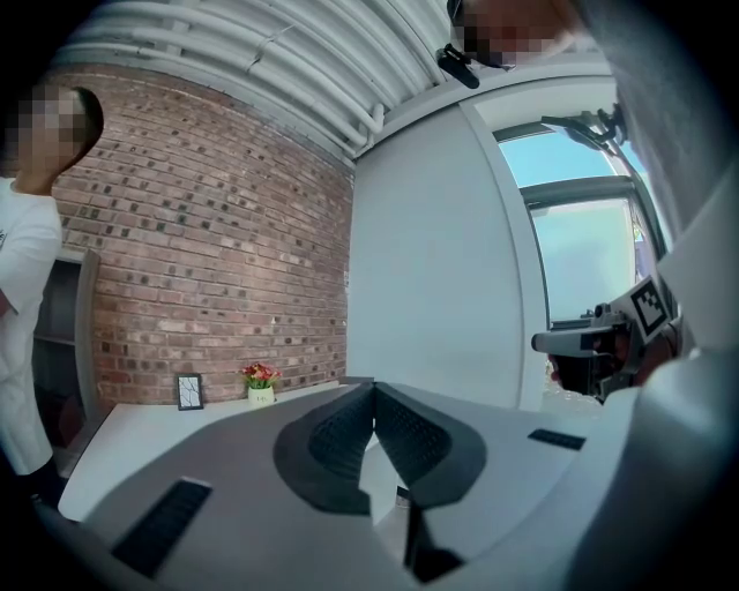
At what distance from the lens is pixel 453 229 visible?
33.44 inches

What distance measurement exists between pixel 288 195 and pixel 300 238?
0.975 ft

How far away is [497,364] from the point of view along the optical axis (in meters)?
0.638

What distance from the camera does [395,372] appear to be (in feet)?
3.178

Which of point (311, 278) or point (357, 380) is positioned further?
point (311, 278)

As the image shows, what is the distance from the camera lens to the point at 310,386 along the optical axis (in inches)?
39.07

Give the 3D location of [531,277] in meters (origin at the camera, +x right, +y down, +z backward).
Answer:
(0.680, -0.083, -0.573)

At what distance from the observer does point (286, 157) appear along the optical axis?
0.948m

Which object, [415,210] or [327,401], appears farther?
[415,210]

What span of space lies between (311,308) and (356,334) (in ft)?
1.183

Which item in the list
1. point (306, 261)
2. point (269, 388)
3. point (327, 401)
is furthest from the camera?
point (306, 261)

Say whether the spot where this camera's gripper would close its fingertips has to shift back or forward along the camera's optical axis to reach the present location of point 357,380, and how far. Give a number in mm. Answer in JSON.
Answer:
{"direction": "forward", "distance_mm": 639}

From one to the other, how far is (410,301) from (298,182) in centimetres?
108.1

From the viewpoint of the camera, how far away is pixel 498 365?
2.083 ft

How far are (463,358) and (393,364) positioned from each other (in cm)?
40.6

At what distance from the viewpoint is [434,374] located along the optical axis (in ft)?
2.688

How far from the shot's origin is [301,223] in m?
1.038

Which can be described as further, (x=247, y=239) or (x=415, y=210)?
(x=415, y=210)

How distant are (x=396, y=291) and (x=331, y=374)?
71.1 centimetres

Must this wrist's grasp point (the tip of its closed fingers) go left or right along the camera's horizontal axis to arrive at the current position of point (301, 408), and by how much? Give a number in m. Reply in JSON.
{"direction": "left", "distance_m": 0.041}

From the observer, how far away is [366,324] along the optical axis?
1.156 metres

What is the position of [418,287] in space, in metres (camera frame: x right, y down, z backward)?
(0.274, -0.052, -0.949)

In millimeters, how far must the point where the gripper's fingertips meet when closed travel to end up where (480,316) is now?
789

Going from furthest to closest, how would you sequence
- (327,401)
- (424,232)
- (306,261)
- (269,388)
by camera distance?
(306,261)
(424,232)
(269,388)
(327,401)

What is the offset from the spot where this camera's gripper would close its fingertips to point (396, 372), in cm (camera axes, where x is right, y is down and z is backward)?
(15.2, 38.5, -85.6)

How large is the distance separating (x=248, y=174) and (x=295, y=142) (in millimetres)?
521

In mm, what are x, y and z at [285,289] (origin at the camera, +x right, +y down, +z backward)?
(-476, -47, -940)
